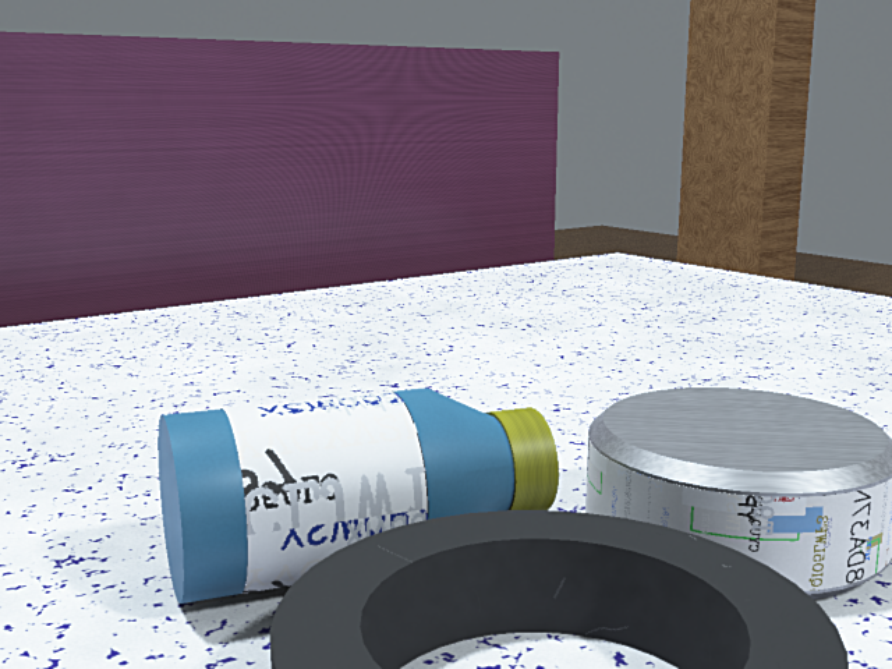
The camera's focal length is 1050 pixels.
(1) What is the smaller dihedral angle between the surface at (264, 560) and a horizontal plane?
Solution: About 70 degrees.
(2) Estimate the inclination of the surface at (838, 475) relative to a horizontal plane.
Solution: About 43 degrees.
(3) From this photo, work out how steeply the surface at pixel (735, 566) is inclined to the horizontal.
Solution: About 0 degrees.
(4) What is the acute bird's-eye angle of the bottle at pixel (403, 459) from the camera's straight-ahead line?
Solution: About 69 degrees.
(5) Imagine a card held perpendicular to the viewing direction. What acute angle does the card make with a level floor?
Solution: About 77 degrees.
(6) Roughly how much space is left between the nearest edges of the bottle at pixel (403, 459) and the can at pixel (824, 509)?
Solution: About 1.1 centimetres.
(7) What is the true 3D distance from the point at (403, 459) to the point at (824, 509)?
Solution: About 10.4 centimetres.
